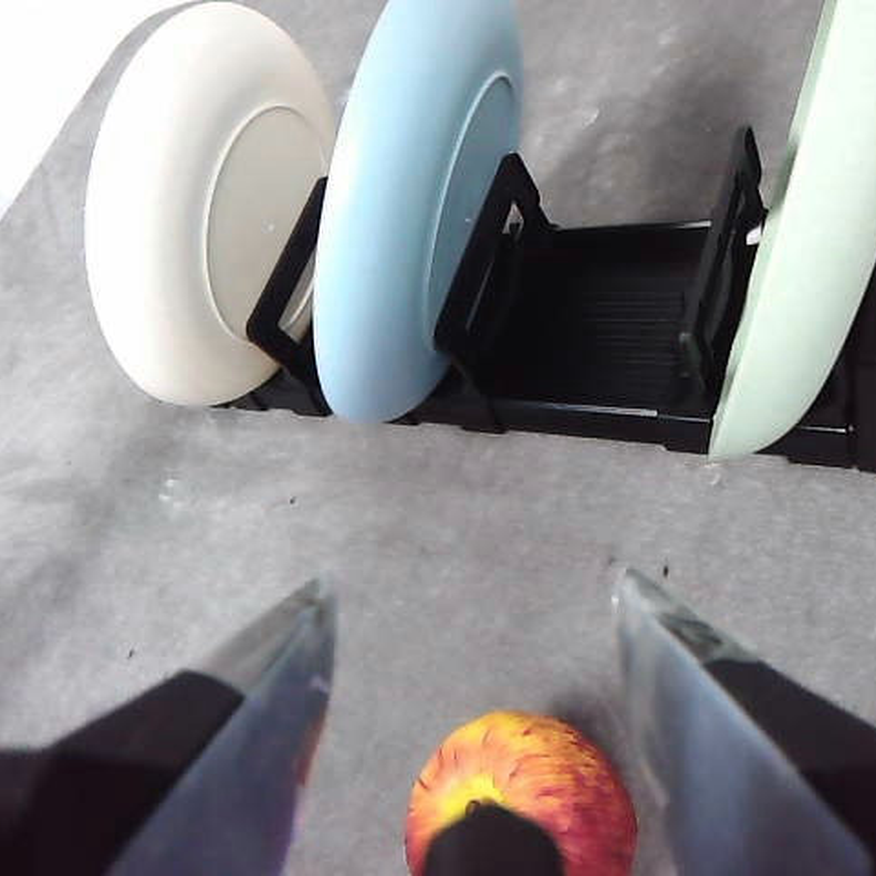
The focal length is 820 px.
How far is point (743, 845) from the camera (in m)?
0.09
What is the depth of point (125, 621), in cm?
46.6
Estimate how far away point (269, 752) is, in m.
0.10
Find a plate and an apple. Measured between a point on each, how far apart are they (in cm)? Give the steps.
Plate: pixel (212, 154), depth: about 37.3 cm
Apple: pixel (528, 765), depth: about 25.8 cm
Difference across the image: about 26.8 cm
Depth difference = 37.3 - 25.8 = 11.5 cm
Straight-line distance = sqrt(difference across the image^2 + depth difference^2) = sqrt(26.8^2 + 11.5^2) = 29.2 cm
